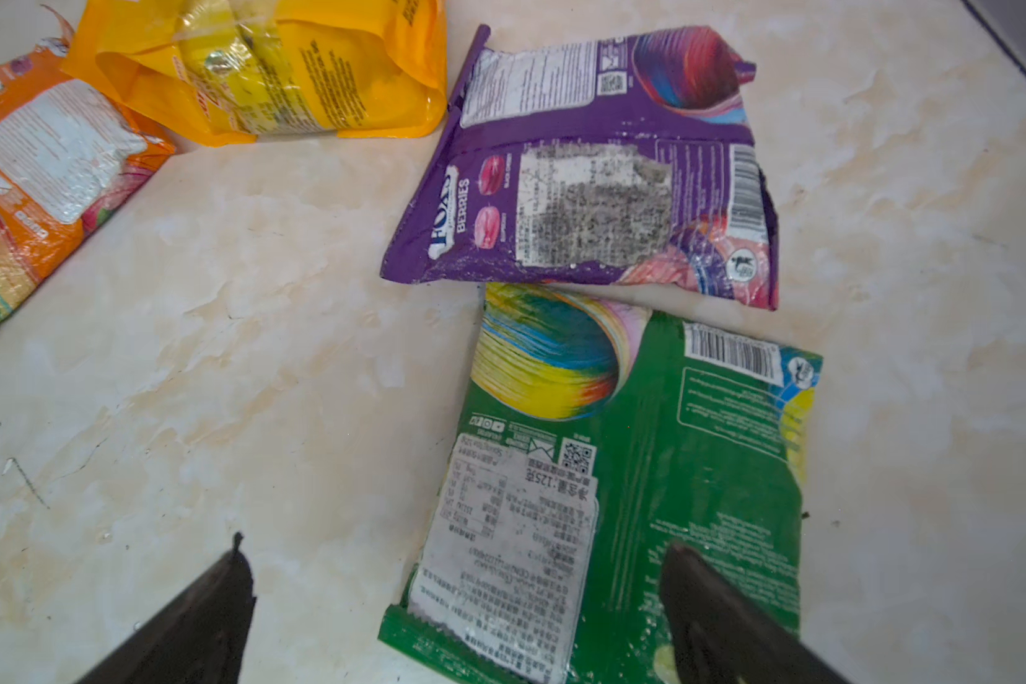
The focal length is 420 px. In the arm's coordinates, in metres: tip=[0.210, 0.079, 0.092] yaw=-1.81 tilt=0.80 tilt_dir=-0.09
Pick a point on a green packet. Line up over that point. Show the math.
Green packet: pixel (636, 481)
Going straight down, the gripper lands at: (473, 536)
Gap right in the picture: about 0.059 m
Gap up in the picture: about 0.017 m
Picture right, in the arm's axes = (cos(yaw), sin(yaw)) = (cos(-1.81), sin(-1.81)) = (-0.237, -0.972)
Picture up, in the arm's axes = (-sin(yaw), cos(yaw)) = (0.972, -0.237)
Move = gap right * picture right + gap up * picture up = 0.059 * (-0.237, -0.972) + 0.017 * (0.972, -0.237) = (0.003, -0.061) m
Target = tip + move = (0.210, 0.079) + (0.003, -0.061) = (0.213, 0.018) m
Distance to move = sqrt(0.003^2 + (-0.061)^2) = 0.061 m
Lined up before moving (within 0.02 m)? 0.061 >= 0.02, so no
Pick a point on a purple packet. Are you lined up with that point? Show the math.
Purple packet: pixel (597, 171)
Going straight down, the gripper lands at: (473, 536)
Gap right in the picture: about 0.054 m
Gap up in the picture: about 0.129 m
Picture right, in the arm's axes = (cos(yaw), sin(yaw)) = (cos(-1.81), sin(-1.81)) = (-0.237, -0.972)
Picture up, in the arm's axes = (-sin(yaw), cos(yaw)) = (0.972, -0.237)
Move = gap right * picture right + gap up * picture up = 0.054 * (-0.237, -0.972) + 0.129 * (0.972, -0.237) = (0.113, -0.083) m
Target = tip + move = (0.210, 0.079) + (0.113, -0.083) = (0.323, -0.004) m
Distance to move = sqrt(0.113^2 + (-0.083)^2) = 0.140 m
Lined up (within 0.02 m)? 0.140 >= 0.02, so no
